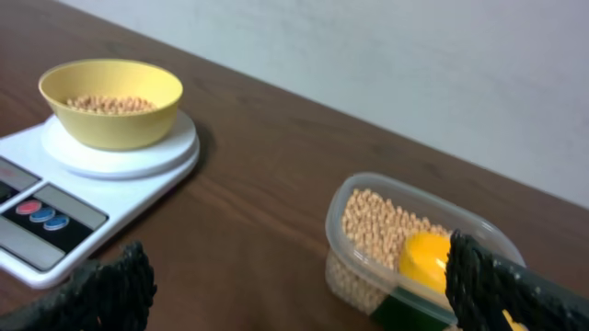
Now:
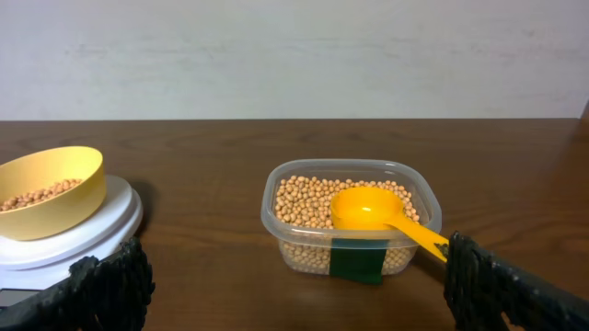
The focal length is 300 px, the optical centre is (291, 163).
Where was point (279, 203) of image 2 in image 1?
[347, 216]
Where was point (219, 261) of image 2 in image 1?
[256, 245]
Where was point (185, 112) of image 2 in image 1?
[266, 74]
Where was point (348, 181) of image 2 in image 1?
[424, 220]
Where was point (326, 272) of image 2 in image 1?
[367, 312]
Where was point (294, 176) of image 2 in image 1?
[368, 191]
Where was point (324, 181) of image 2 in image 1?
[398, 209]
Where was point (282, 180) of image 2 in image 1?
[355, 190]
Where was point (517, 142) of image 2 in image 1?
out of view
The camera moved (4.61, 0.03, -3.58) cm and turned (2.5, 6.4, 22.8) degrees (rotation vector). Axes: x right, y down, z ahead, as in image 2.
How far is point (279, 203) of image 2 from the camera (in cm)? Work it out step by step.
In image 1: (347, 216)
Lens distortion: small
With the camera's turn undone = (347, 216) rotated by (-2.5, -6.4, -22.8) degrees = (332, 209)
Parallax in x = 332 - 279 = 53 px
Pixels from centre = 332 - 291 = 41 px
Depth = (focal length · move right - pixels from centre · move ahead) / parallax = (300 · 4.61 - 41 · (-3.58)) / 53 = (1383 - (-146.78)) / 53 = 1529.78 / 53 = 28.9 cm
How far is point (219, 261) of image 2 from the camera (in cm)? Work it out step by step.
In image 1: (256, 245)
Lens distortion: small
With the camera's turn undone = (256, 245) rotated by (-2.5, -6.4, -22.8) degrees = (260, 274)
Parallax in x = 260 - 219 = 41 px
Pixels from centre = 260 - 291 = -31 px
Depth = (focal length · move right - pixels from centre · move ahead) / parallax = (300 · 4.61 - (-31) · (-3.58)) / 41 = (1383 - 110.98) / 41 = 1272.02 / 41 = 31.0 cm
